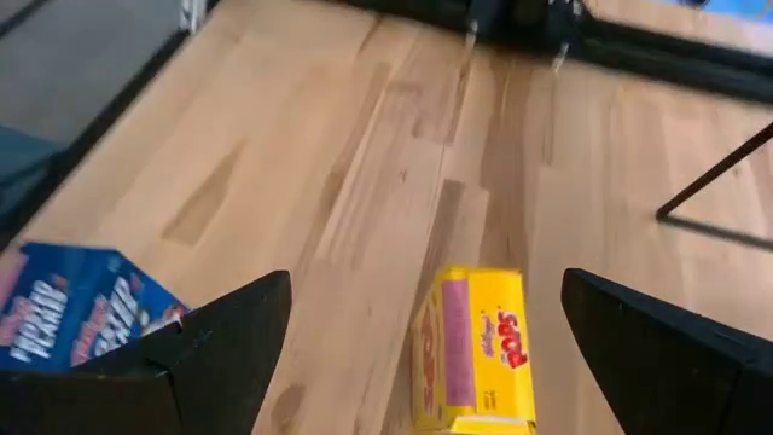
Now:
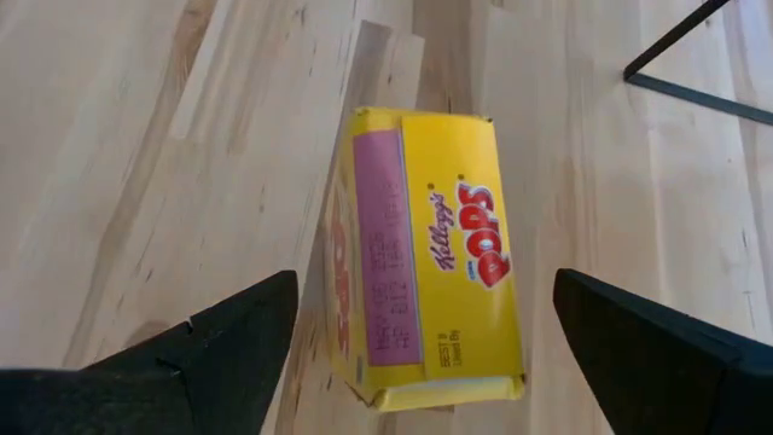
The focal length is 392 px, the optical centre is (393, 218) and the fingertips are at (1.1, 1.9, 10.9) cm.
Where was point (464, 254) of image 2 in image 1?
[499, 349]
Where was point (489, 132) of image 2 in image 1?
[518, 281]
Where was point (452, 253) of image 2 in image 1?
[493, 348]
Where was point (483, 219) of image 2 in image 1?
[511, 331]
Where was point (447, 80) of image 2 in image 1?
[506, 222]
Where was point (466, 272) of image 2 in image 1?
[500, 359]
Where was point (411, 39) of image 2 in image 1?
[479, 192]
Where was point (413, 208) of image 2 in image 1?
[473, 322]
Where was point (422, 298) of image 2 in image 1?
[475, 370]
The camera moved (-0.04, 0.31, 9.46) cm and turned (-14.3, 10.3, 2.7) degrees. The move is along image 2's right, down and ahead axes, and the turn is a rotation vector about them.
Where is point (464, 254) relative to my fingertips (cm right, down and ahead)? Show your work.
Same point in image 1: (499, 349)
Lens distortion: small
With the camera's turn undone = (499, 349) rotated by (14.3, -10.3, -2.7) degrees = (426, 241)
Disparity in x = 426 - 464 = -38 px
Pixels from centre = 426 - 393 = 33 px
Depth = (focal length · move right - pixels from centre · move ahead) / disparity = (392 · (-0.04) - 33 · 9.46) / (-38) = (-15.68 - 312.18) / (-38) = -327.86 / (-38) = 8.6 cm
Right of the camera = (x - centre x) · depth / focal length = (464 - 393) · 8.6 / 392 = 1.6 cm
Down from the camera = (y - centre y) · depth / focal length = (254 - 218) · 8.6 / 392 = 0.8 cm
Offset = (right, down, depth) - fingertips = (1.6, 0.8, 8.6) - (1.1, 1.9, 10.9) = (0.5, -1.1, -2.3) cm
Between the fingers? maybe
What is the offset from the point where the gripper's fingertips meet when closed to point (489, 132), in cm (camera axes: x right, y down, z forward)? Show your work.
Same point in image 1: (518, 281)
Lens distortion: small
With the camera's turn undone = (518, 281) rotated by (14.3, -10.3, -2.7) degrees = (443, 178)
Disparity in x = 443 - 489 = -46 px
Pixels from centre = 443 - 393 = 50 px
Depth = (focal length · move right - pixels from centre · move ahead) / disparity = (392 · (-0.04) - 50 · 9.46) / (-46) = (-15.68 - 473) / (-46) = -488.68 / (-46) = 10.6 cm
Right of the camera = (x - centre x) · depth / focal length = (489 - 393) · 10.6 / 392 = 2.6 cm
Down from the camera = (y - centre y) · depth / focal length = (132 - 218) · 10.6 / 392 = -2.3 cm
Offset = (right, down, depth) - fingertips = (2.6, -2.3, 10.6) - (1.1, 1.9, 10.9) = (1.5, -4.2, -0.3) cm
Between the fingers? no
